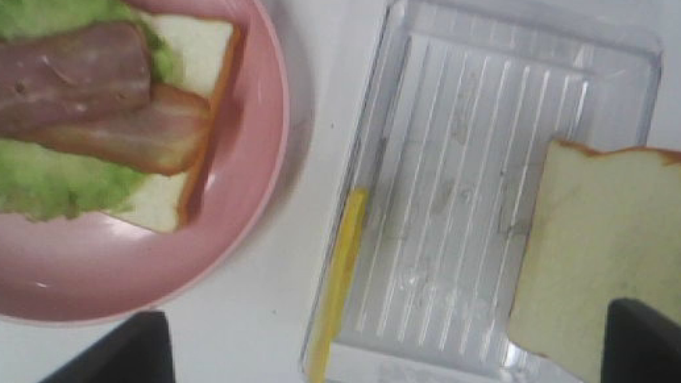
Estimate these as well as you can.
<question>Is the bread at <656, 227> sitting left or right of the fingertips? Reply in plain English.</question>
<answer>With respect to the fingers, the bread at <656, 227> is located on the right.</answer>
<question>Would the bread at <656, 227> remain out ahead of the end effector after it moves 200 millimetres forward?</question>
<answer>No.</answer>
